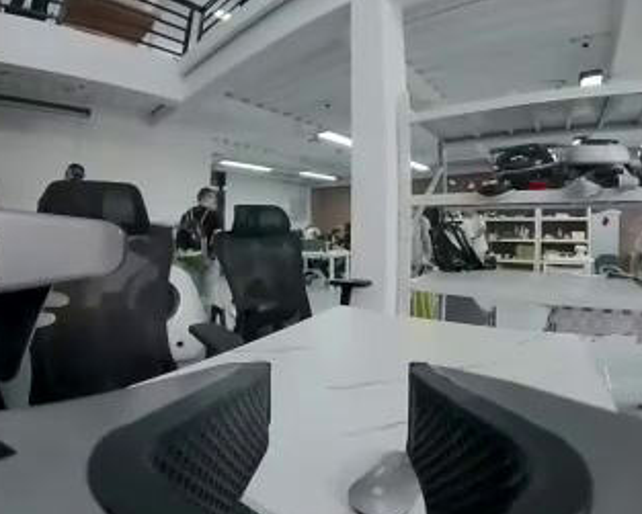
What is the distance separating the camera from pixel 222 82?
2.507m

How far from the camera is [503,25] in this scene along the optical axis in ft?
5.686

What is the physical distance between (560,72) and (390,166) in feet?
8.137

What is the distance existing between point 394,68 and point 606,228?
4.876 meters

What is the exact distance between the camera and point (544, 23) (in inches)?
62.73

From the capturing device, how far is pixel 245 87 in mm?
3086

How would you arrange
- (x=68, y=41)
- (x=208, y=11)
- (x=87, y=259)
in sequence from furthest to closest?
(x=208, y=11), (x=68, y=41), (x=87, y=259)

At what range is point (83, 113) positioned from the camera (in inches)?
105.50

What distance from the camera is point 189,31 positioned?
2.874 m

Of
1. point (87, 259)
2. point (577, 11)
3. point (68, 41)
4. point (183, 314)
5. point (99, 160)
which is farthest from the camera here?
point (99, 160)

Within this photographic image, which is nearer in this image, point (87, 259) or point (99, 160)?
point (87, 259)

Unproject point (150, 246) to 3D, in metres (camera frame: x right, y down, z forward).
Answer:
(-0.563, -0.024, 0.964)

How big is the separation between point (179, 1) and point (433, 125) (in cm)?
333.7

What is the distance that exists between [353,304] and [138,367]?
1.021 m

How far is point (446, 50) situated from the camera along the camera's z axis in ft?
7.154

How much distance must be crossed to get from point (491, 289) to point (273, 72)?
9.059ft

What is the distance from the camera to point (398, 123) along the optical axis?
4.685 feet

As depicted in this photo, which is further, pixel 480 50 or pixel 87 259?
pixel 480 50

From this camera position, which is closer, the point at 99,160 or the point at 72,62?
the point at 72,62

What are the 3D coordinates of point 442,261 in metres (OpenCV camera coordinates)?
(0.702, 0.034, 1.742)

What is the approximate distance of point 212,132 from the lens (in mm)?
4496

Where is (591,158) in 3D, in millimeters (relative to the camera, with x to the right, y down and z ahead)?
(1070, -358, 942)

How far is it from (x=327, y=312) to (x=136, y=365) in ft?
2.059
